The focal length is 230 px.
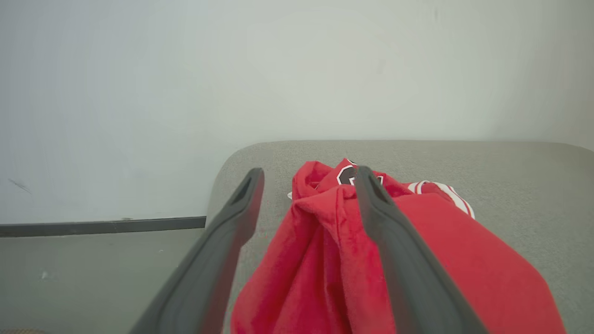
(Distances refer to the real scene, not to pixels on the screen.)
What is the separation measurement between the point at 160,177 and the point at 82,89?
9.28 inches

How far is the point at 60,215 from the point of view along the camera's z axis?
583 millimetres

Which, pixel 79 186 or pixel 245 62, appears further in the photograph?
pixel 79 186

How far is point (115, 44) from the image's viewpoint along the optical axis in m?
0.351

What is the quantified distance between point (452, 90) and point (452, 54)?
0.261 feet

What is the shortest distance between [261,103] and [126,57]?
0.236 m

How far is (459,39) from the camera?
402 mm

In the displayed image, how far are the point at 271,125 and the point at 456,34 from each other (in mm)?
382

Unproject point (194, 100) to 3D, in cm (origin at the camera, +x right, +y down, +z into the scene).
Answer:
(-19.5, -12.4, 43.1)

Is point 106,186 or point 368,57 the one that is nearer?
point 368,57

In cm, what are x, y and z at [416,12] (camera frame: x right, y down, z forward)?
(19.6, -25.3, 36.5)

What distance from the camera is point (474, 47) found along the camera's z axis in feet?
1.359

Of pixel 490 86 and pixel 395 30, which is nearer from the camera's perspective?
pixel 395 30

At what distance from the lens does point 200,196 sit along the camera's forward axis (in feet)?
2.006

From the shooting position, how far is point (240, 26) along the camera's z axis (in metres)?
0.355

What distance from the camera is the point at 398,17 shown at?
0.369 m

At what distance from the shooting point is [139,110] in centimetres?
43.1
